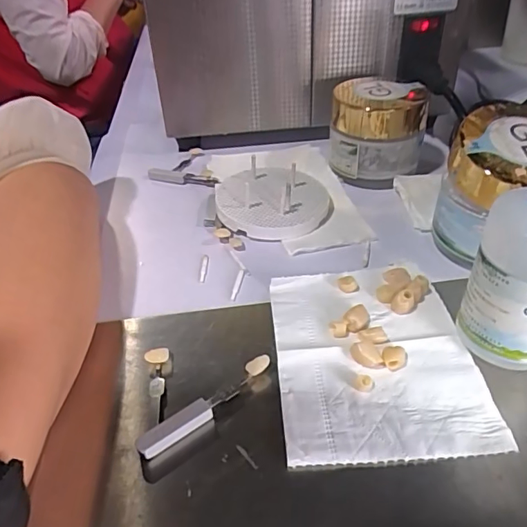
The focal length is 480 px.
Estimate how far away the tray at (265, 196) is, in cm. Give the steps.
Edges: (214, 191), (327, 215)
Real size ≈ 8.0 cm
Size in the image = sqrt((327 - 214)^2 + (215 - 191)^2) = 116 px
Distance from the camera = focal length * real size / size in the image = 480 * 8.0 / 116 = 33.1 cm
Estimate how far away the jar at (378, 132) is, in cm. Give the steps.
Edges: (377, 76), (377, 188)
Real size ≈ 8.4 cm
Size in the image = 188 - 76 = 112 px
Distance from the camera = focal length * real size / size in the image = 480 * 8.4 / 112 = 36.0 cm
